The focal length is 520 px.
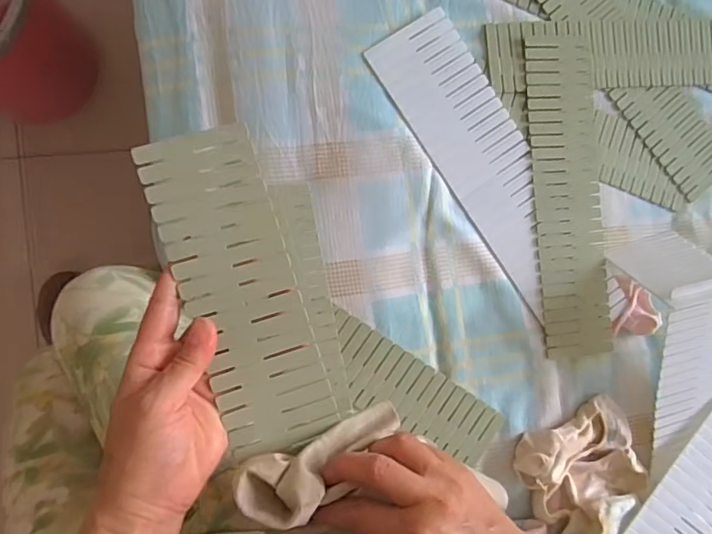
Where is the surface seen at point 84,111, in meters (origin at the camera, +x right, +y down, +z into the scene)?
(-0.459, -0.268, 0.956)

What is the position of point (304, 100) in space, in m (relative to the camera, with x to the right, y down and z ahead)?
(-0.044, -0.153, 0.486)

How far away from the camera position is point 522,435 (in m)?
0.51

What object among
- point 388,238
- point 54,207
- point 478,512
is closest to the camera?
point 478,512

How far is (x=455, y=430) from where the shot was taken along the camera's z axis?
1.654 ft

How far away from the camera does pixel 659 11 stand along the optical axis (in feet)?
1.66

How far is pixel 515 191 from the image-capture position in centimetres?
50.1

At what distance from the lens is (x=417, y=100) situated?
1.617 feet

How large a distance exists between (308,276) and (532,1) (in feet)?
1.14

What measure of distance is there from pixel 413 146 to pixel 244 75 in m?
0.17

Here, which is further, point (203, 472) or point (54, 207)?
point (54, 207)

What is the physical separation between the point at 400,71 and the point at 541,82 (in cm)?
14.0

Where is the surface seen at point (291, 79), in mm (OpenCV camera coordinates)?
(-55, -171, 485)

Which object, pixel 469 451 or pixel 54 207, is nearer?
pixel 469 451

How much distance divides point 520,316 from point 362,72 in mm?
278

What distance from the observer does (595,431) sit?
51.6cm

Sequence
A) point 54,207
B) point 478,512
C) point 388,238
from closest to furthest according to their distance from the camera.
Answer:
point 478,512 → point 388,238 → point 54,207

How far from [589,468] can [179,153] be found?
1.552ft

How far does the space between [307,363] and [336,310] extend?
0.456 ft

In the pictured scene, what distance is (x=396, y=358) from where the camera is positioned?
49.7 centimetres

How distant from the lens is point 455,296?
500 millimetres

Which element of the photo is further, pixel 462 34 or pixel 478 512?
pixel 462 34

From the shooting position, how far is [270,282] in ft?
1.14
